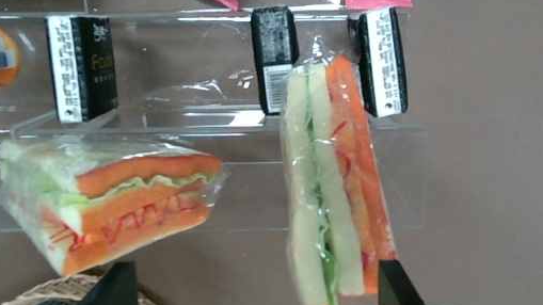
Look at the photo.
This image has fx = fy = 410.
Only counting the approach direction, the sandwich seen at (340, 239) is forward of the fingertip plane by 5.0cm.
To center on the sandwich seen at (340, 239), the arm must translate right.
